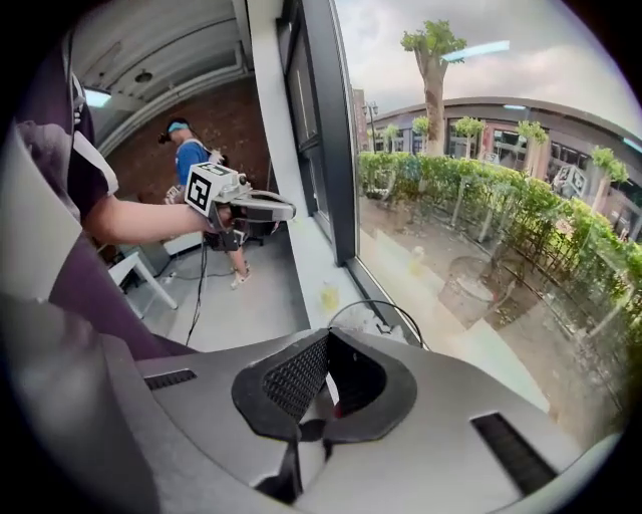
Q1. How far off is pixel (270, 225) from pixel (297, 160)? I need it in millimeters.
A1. Straight line: 1207mm.

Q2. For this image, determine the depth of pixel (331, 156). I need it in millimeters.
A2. About 526mm.

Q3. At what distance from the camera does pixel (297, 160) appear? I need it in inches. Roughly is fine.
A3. Depth: 47in.

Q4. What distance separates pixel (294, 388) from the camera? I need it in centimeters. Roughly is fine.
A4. The depth is 6cm.

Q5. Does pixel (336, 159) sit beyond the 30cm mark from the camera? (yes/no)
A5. Yes

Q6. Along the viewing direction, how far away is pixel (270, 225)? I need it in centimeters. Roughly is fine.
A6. The depth is 27cm.

